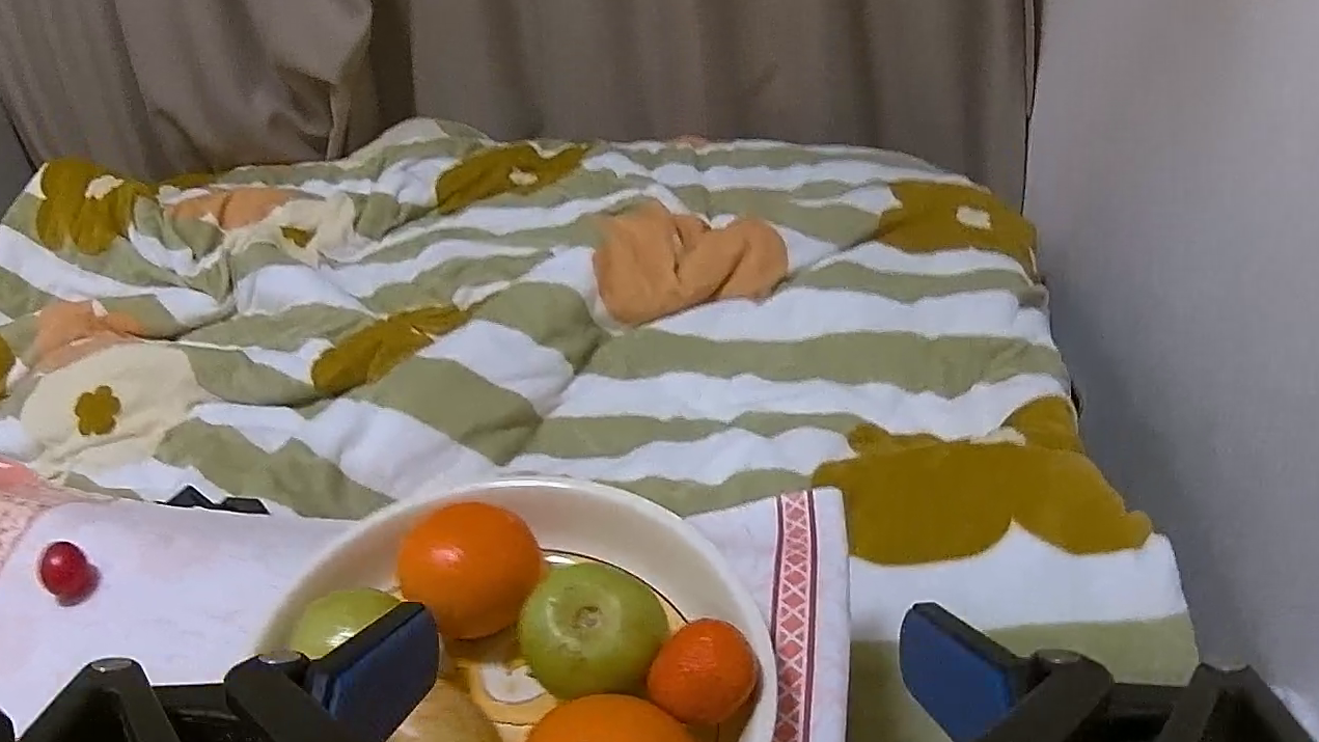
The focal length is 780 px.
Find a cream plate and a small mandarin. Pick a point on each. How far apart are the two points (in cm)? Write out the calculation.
Cream plate: at (691, 566), depth: about 29.1 cm
Small mandarin: at (703, 670), depth: about 23.0 cm
Difference across the image: about 2.2 cm
Depth difference = 29.1 - 23.0 = 6.1 cm
Total distance = sqrt(difference across the image^2 + depth difference^2) = sqrt(2.2^2 + 6.1^2) = 6.5 cm
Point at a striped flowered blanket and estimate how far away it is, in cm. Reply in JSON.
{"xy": [550, 352], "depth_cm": 74.6}
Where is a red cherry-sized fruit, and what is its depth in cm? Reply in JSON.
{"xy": [67, 570], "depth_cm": 31.6}
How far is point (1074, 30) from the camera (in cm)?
85.2
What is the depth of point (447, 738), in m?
0.201
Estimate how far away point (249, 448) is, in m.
0.695
